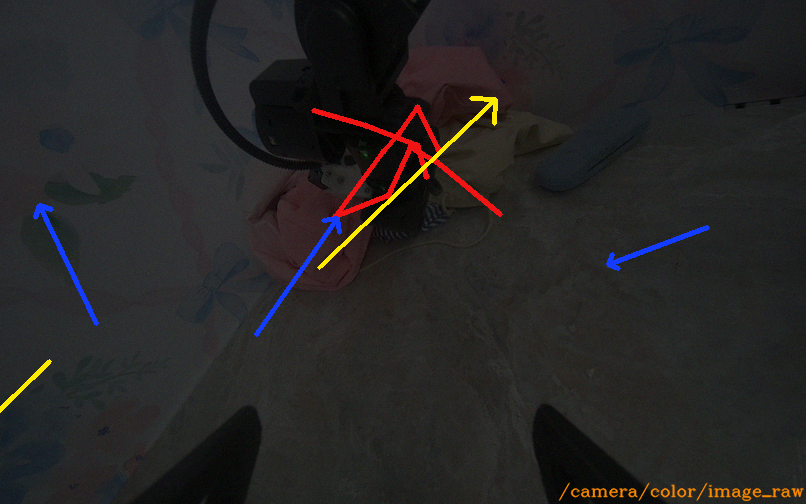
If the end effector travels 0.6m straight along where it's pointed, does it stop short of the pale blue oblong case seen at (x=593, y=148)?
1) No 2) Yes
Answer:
1)
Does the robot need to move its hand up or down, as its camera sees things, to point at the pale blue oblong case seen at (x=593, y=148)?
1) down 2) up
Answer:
2)
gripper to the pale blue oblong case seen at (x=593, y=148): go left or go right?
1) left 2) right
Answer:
2)
